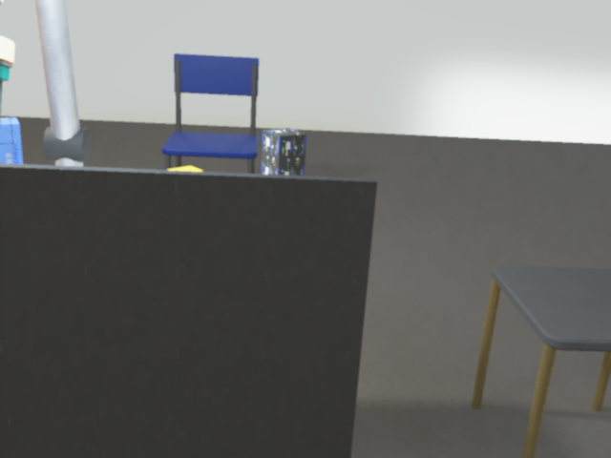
1. camera to the spot at pixel (193, 228) distance pls
In mm, please.
About 1020 millimetres.
2. Is the spot at pixel (364, 386) less than 5000 millimetres away from where the picture was taken?
Yes.
3. Is distance camera to the spot at pixel (179, 452) smaller than 2000 millimetres?
Yes.
4. Would you say the spot at pixel (78, 144) lies more than 2600 millimetres from where the camera is?
No.
